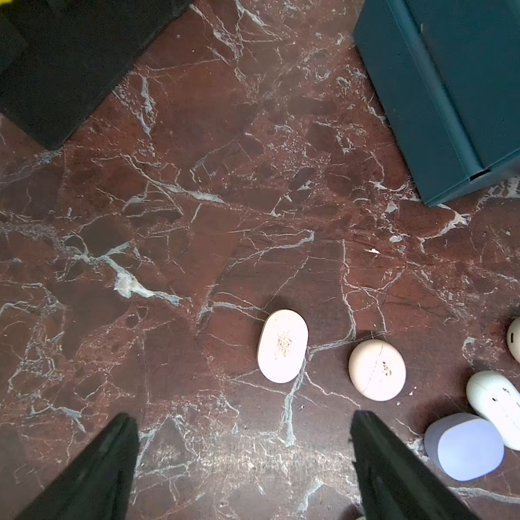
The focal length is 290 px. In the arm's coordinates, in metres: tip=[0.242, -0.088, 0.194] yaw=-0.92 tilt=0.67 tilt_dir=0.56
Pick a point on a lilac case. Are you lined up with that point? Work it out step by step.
Lilac case: pixel (462, 439)
Where the gripper would land if lowered straight down: (229, 356)
Gap right in the picture ≈ 0.199 m
Gap up in the picture ≈ -0.062 m
Picture right, in the arm's axes = (cos(yaw), sin(yaw)) = (cos(-0.92), sin(-0.92)) = (0.606, -0.796)
Picture up, in the arm's axes = (-sin(yaw), cos(yaw)) = (0.796, 0.606)
Move = gap right × picture right + gap up × picture up = 0.199 × (0.606, -0.796) + (-0.062) × (0.796, 0.606) = (0.071, -0.196) m
Target = tip + move = (0.242, -0.088) + (0.071, -0.196) = (0.313, -0.284) m
Distance to move = √(0.071² + (-0.196)²) = 0.208 m
Lined up (within 0.02 m)? 0.208 ≥ 0.02, so no
